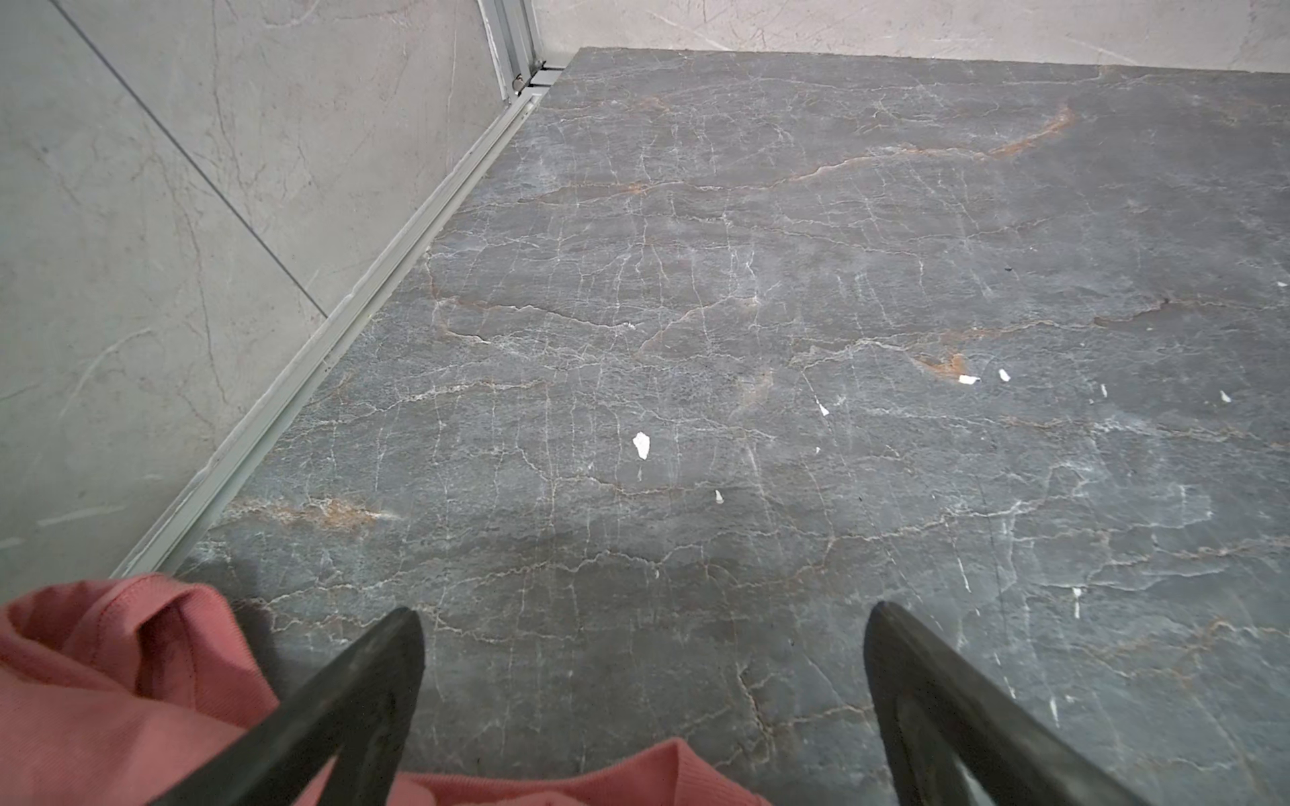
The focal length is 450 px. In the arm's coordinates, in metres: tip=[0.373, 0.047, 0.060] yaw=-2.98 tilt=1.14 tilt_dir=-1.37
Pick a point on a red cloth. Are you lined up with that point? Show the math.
Red cloth: at (132, 681)
Where the gripper would land, going straight down: (653, 679)
Gap right in the picture ≈ -0.155 m
Gap up in the picture ≈ 0.001 m
Picture right, in the arm's axes = (cos(yaw), sin(yaw)) = (cos(-2.98), sin(-2.98)) = (-0.987, -0.161)
Picture up, in the arm's axes = (-sin(yaw), cos(yaw)) = (0.161, -0.987)
Move = gap right · picture right + gap up · picture up = -0.155 · (-0.987, -0.161) + 0.001 · (0.161, -0.987) = (0.153, 0.024) m
Goal = tip + move = (0.373, 0.047) + (0.153, 0.024) = (0.526, 0.071) m
Distance to move = √(0.153² + 0.024²) = 0.155 m
Lined up (within 0.02 m)? 0.155 ≥ 0.02, so no
